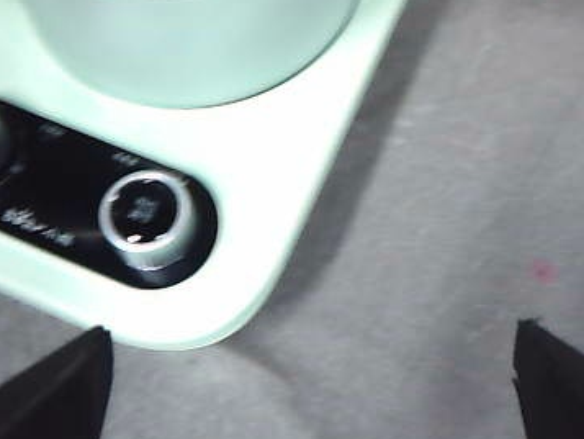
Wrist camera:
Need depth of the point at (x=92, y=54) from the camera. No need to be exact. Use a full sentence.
The distance between the lens and the point at (x=92, y=54) is 29 cm.
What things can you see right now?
I can see a pale green appliance with a black control panel and a knob, a grey surface, and my two dark gripper fingers.
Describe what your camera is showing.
The picture shows the rounded corner of a pale mint-green appliance with a silver-rimmed knob on a black panel, resting on a grey surface with a small pink spot, while dark gripper fingertips show at the lower edges.
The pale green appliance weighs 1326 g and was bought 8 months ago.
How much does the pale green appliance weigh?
1326 g
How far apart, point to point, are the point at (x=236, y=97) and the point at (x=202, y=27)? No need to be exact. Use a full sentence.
The 3D distance between the point at (x=236, y=97) and the point at (x=202, y=27) comes to 6 cm.
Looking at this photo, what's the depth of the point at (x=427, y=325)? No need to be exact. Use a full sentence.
The image puts the point at (x=427, y=325) at a depth of 33 cm.
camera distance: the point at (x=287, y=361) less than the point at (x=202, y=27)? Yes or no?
no
